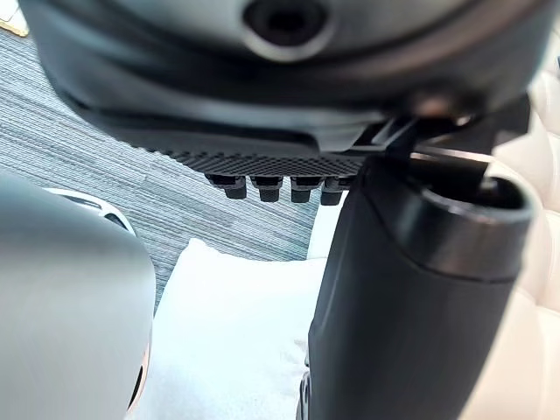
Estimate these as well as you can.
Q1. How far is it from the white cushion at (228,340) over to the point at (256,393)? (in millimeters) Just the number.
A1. 78

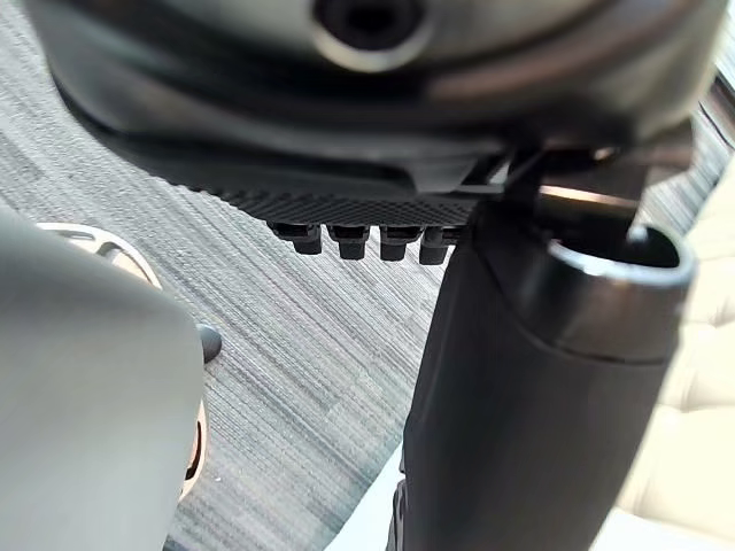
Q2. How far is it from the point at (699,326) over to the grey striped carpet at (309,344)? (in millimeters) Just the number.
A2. 715

